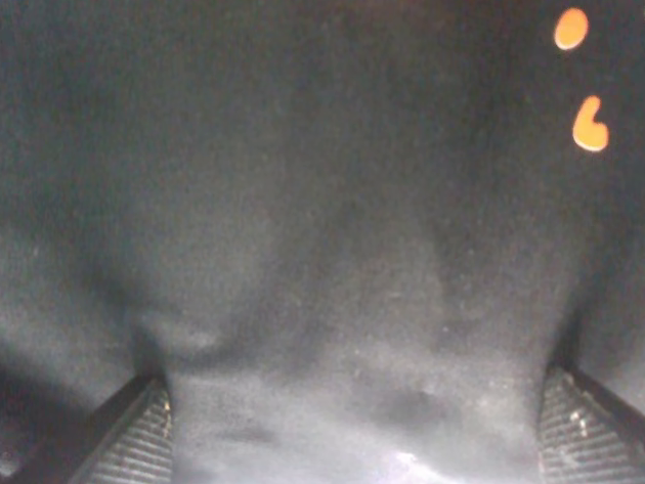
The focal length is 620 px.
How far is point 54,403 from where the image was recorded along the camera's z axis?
124 mm

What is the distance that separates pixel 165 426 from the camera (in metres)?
0.12

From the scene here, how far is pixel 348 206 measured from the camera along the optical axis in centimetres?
10.4

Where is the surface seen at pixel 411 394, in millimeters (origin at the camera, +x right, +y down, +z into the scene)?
(17, 30, 121)

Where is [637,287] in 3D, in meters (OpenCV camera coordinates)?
(0.055, 0.008, 0.108)

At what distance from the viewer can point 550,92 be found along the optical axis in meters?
0.09

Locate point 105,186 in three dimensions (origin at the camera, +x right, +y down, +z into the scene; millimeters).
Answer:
(-36, -9, 105)

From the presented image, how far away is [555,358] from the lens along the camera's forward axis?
0.12 m

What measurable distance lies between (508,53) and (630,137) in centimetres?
2.4

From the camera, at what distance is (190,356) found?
0.12 m

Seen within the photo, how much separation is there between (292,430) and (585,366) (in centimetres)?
5.8

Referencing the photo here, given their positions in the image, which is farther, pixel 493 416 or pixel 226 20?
pixel 493 416

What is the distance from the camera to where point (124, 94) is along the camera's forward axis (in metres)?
0.10

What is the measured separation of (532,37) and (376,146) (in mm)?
28

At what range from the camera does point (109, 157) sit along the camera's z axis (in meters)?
0.10

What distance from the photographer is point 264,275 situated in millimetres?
111

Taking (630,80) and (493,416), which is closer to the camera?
(630,80)

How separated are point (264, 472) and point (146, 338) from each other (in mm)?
41

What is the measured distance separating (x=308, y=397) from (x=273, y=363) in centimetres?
1.0

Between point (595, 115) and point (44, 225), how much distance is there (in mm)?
92

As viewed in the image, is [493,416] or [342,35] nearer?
[342,35]
